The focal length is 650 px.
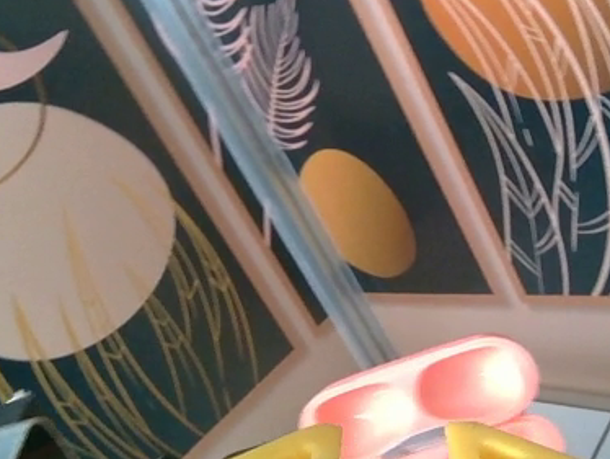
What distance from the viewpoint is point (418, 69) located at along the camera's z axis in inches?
22.66

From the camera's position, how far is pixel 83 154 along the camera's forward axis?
699mm

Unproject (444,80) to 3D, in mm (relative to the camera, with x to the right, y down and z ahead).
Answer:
(124, -132, 562)

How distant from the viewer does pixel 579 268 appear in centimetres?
57.5

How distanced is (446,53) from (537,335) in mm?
319

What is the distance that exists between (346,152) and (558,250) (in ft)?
0.838

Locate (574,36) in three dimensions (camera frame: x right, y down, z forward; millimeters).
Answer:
(200, -143, 454)

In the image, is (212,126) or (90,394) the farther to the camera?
(212,126)

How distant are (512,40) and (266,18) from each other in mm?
283

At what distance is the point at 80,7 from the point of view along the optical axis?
705mm

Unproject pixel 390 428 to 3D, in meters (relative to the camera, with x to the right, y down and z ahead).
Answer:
(0.022, 0.050, 0.160)

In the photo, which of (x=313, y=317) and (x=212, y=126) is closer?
(x=212, y=126)

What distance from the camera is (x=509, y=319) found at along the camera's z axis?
684mm

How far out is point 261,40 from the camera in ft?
2.309

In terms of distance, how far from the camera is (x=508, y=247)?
625 millimetres

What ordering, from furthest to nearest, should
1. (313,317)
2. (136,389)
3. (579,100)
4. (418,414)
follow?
(313,317)
(136,389)
(579,100)
(418,414)

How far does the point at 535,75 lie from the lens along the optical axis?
0.495 meters

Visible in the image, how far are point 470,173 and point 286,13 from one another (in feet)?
0.809

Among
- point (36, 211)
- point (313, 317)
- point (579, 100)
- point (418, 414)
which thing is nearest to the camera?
point (418, 414)

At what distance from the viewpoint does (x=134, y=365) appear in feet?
2.345

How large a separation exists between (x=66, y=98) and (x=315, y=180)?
28.3cm

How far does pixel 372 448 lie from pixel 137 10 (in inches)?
26.83

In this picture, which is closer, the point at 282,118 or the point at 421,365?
the point at 421,365
